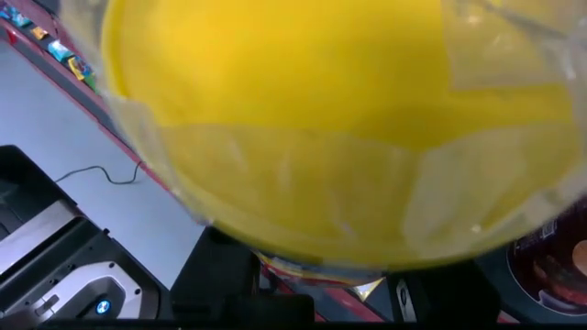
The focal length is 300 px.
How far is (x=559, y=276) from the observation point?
0.194 metres

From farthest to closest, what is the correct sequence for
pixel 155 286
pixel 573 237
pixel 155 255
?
pixel 155 255
pixel 155 286
pixel 573 237

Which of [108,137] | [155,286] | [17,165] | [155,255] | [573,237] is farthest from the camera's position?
[108,137]

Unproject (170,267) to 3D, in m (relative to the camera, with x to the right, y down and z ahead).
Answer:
(-0.484, 0.403, 1.204)

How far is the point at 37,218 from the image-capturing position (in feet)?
1.459

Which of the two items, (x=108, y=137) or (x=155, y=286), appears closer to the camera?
(x=155, y=286)

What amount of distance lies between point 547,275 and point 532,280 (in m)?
0.014

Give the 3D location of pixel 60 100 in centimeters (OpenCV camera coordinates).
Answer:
(-123.0, -35.6, 160.5)

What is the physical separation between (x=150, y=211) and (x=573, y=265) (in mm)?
1394

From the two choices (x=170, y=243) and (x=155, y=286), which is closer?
(x=155, y=286)

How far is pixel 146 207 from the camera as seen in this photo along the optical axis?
133.8 centimetres

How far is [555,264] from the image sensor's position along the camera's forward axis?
0.637 ft

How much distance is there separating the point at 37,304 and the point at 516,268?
1.767 ft

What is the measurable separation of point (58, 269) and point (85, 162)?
1226 millimetres

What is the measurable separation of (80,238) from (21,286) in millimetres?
83

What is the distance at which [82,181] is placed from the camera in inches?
56.74

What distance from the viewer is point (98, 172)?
145.3cm

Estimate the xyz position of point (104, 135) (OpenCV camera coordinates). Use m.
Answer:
(-0.940, -0.159, 1.510)

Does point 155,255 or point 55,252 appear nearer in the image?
point 55,252

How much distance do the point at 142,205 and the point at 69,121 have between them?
0.661 m

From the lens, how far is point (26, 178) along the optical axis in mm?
485

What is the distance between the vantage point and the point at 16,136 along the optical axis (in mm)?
1506

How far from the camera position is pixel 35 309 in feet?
1.287
